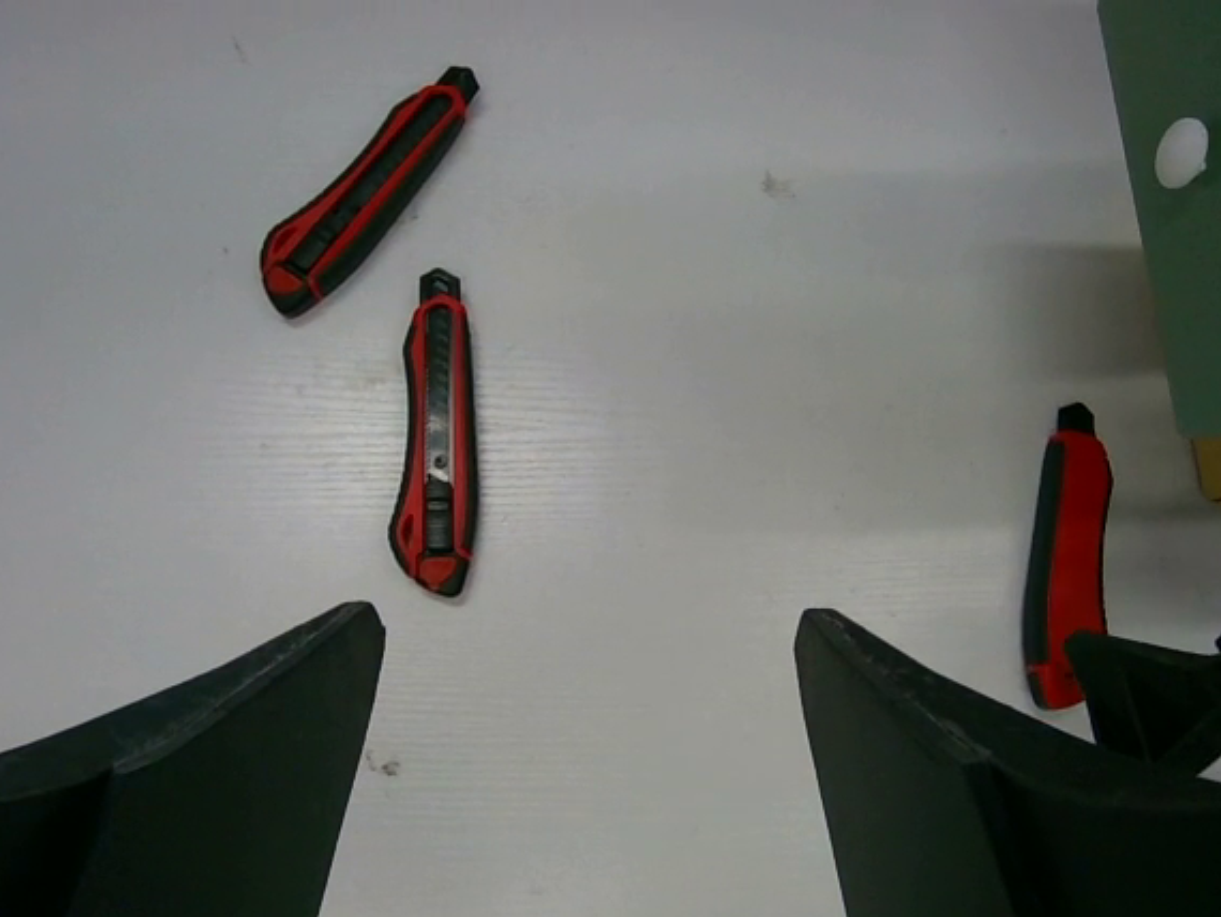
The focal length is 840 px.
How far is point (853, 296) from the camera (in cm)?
44.0
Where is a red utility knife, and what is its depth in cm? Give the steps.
Pixel: (320, 245)
Opposite edges: (269, 295), (476, 87)
Size in pixels = √((476 − 269)² + (295 − 87)²) = 293 px
Real size ≈ 15.3 cm
Distance = focal length × real size ÷ size in pixels = 840 × 15.3 ÷ 293 = 43.9 cm
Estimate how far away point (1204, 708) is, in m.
0.29
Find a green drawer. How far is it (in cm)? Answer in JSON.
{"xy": [1219, 63], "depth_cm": 26.3}
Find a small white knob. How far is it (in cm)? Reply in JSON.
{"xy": [1181, 155], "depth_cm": 27.4}
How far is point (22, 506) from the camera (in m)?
0.39
